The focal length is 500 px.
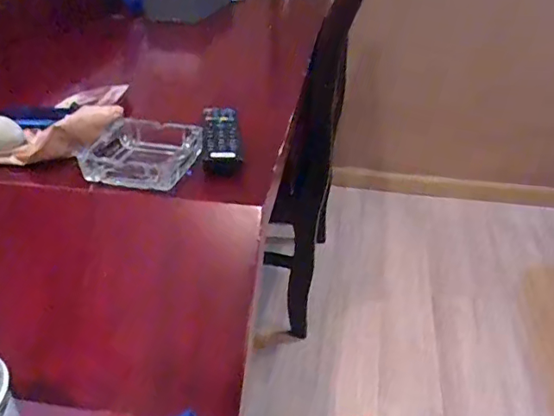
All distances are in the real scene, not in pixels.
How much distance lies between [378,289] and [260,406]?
0.448 m

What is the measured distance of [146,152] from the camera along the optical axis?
0.579 meters

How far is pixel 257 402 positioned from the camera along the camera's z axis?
1.354 meters

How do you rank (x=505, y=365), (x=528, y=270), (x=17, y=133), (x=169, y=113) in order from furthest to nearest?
(x=528, y=270) > (x=505, y=365) > (x=169, y=113) > (x=17, y=133)

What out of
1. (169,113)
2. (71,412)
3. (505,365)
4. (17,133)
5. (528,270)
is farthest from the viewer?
(528,270)

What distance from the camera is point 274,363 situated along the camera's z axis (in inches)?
53.39

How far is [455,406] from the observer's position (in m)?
1.282

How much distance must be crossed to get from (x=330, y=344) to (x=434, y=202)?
0.754 m

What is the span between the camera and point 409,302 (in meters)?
1.386

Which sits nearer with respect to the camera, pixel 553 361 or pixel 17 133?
pixel 17 133

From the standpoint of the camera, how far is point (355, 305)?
1.351 m

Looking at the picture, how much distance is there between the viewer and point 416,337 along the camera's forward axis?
1385mm

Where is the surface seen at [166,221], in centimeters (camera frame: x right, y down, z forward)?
(-11.5, 1.4, 52.0)

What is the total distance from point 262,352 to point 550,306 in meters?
0.892

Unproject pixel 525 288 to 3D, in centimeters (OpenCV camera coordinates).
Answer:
(77.0, 25.0, 155.3)

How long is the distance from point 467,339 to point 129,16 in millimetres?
1207

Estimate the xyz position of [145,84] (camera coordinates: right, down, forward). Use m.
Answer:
(-0.309, -0.291, 1.178)

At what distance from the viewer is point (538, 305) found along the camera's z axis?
1.518 metres

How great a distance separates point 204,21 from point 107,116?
1.924ft

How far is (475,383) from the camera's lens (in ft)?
4.444

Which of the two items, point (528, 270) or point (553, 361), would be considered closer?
point (553, 361)

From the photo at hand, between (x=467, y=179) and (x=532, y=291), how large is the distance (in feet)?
1.759

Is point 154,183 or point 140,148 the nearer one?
point 154,183
